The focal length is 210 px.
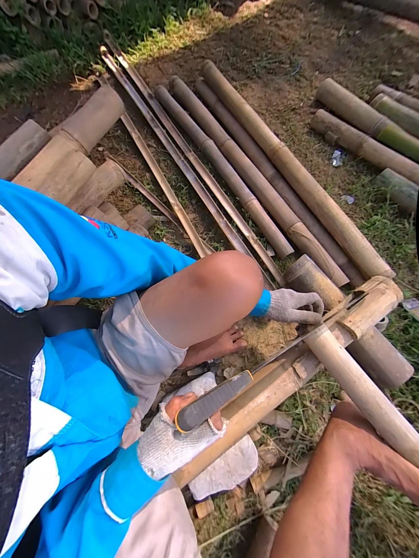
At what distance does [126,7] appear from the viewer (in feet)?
3.69

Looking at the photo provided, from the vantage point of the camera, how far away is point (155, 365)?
1.262 ft

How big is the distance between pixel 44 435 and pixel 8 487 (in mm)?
47

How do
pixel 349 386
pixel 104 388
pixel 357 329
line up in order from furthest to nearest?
1. pixel 357 329
2. pixel 349 386
3. pixel 104 388

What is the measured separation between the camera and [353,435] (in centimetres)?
43.5

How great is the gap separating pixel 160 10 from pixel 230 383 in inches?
77.14

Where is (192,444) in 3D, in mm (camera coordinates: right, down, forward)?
(-23, 225, 286)

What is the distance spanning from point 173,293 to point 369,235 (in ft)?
2.74

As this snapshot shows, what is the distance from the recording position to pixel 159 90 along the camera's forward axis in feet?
3.21

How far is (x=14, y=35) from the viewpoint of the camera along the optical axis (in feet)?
3.41

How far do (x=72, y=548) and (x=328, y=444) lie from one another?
17.63 inches

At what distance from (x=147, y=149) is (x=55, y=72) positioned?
2.408ft

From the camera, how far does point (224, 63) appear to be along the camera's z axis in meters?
1.12

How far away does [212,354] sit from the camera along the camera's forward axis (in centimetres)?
62.9

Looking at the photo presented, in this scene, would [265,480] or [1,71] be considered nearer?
[265,480]

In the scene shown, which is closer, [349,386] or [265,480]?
[349,386]

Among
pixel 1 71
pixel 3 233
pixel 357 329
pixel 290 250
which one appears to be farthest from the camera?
pixel 1 71

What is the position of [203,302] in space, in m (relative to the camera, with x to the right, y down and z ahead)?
(-0.009, 0.032, 0.279)

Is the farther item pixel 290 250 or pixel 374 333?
pixel 290 250

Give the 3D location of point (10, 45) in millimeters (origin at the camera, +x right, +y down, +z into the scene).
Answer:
(-1002, -1178, 1061)

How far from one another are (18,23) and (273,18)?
4.324 ft

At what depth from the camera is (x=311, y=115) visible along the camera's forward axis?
101.1cm

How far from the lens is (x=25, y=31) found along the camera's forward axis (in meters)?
1.03
